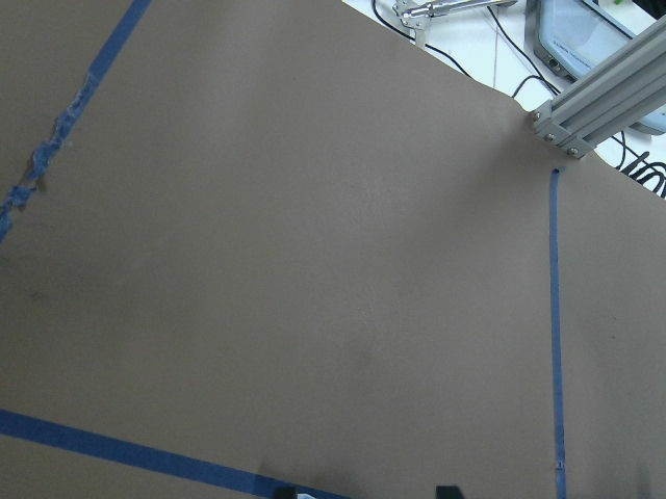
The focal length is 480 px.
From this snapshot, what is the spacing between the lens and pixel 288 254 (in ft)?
1.060

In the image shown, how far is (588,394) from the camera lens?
0.400 metres

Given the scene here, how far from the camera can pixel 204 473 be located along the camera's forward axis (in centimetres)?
25.3

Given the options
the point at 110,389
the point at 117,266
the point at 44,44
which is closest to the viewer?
the point at 110,389

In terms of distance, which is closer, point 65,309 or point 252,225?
point 65,309

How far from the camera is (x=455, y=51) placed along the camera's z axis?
676mm

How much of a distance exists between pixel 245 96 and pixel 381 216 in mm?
134

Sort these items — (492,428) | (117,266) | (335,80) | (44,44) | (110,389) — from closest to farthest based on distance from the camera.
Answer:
(110,389)
(117,266)
(44,44)
(492,428)
(335,80)

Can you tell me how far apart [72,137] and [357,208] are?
0.192 metres

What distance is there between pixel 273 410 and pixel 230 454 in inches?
1.32

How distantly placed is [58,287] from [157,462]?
0.105 metres

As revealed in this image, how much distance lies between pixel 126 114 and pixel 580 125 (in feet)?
1.343

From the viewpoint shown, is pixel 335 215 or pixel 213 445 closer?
pixel 213 445

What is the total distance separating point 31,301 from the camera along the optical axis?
247 mm

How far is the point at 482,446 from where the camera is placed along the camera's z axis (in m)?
0.335

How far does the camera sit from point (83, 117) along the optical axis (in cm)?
29.3

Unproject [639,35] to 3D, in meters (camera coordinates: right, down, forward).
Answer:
(0.257, -0.182, 0.403)

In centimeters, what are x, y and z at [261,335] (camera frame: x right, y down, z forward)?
(-4.4, 5.1, 29.5)

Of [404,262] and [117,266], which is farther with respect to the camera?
[404,262]

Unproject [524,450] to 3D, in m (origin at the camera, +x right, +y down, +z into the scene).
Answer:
(0.139, 0.144, 0.350)

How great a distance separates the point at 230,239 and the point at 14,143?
131mm

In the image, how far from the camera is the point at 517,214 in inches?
17.47

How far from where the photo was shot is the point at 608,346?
17.06 inches
